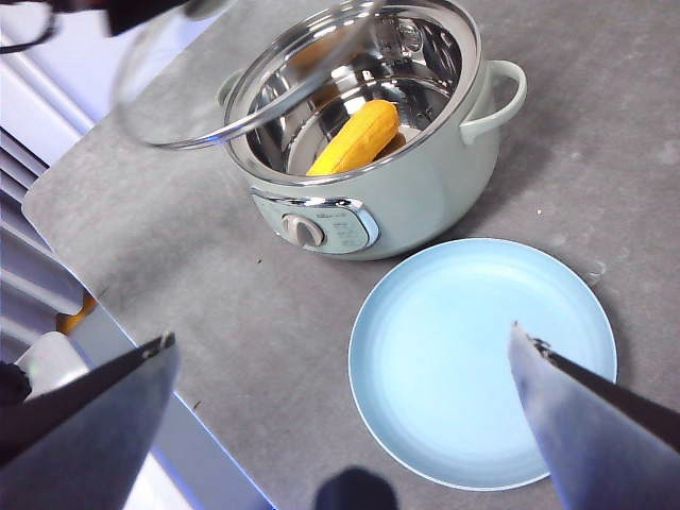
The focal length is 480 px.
Prompt: Give the along-axis distance from the fingertip plane to the corn at (356, 139). Report lengths in millimetres.
Response: Looks like 343 mm.

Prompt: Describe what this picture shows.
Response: A gripper's open jaws are over a grey table with a light blue plate and a pale green electric cooker that has a yellow corn cob inside, while a glass lid is held at the cooker's side.

Prompt: pointing at the corn at (356, 139): required horizontal and vertical move
Report lengths in millimetres.
Response: Move 9 mm to the right and 9 mm up to align with the corn at (356, 139).

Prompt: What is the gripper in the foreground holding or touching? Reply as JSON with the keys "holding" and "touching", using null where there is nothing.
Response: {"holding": null, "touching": null}

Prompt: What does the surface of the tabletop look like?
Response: It is grey with a mottled, slightly blotchy look and a few small specks on it.

